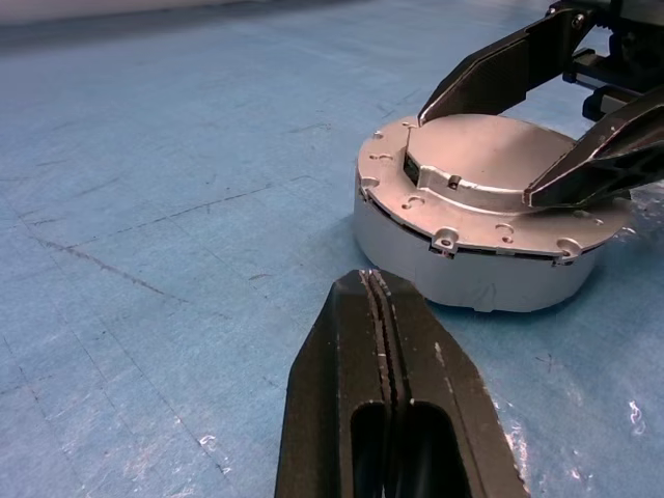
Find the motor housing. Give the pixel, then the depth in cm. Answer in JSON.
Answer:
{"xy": [472, 272], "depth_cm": 12.6}

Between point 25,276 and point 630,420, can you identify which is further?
point 25,276

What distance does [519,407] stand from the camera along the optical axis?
0.115 metres

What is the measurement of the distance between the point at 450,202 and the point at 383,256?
2.9 centimetres

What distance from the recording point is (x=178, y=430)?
4.25 inches

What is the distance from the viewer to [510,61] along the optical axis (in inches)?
6.36

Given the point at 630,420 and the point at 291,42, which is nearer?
the point at 630,420

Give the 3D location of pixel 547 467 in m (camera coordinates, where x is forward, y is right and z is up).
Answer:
(0.103, 0.055, -0.055)

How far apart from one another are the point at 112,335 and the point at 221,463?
0.058 meters

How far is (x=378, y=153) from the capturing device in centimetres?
15.0

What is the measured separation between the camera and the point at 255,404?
11.4cm

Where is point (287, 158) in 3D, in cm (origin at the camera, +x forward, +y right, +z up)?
(22.7, -2.4, 5.2)

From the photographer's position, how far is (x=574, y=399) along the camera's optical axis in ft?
0.386

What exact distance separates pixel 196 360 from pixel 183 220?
7.6 centimetres

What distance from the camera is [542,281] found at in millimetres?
126

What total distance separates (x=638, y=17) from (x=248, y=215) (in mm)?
170

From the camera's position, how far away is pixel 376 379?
0.062 meters

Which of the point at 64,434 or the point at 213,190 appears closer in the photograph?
the point at 64,434
